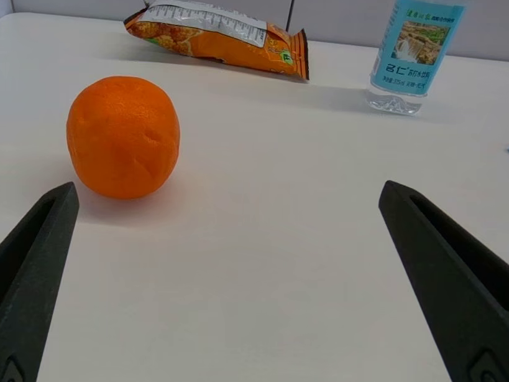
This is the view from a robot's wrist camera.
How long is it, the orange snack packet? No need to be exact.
8 inches.

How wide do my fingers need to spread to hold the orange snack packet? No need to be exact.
2 inches.

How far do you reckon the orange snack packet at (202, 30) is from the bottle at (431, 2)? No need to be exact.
9 inches.

